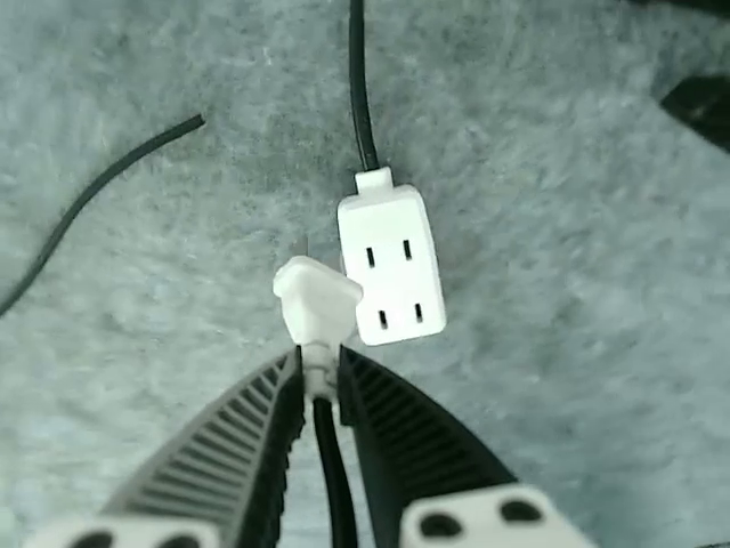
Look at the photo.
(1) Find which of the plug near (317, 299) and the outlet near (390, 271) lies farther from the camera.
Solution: The outlet, I'd say.
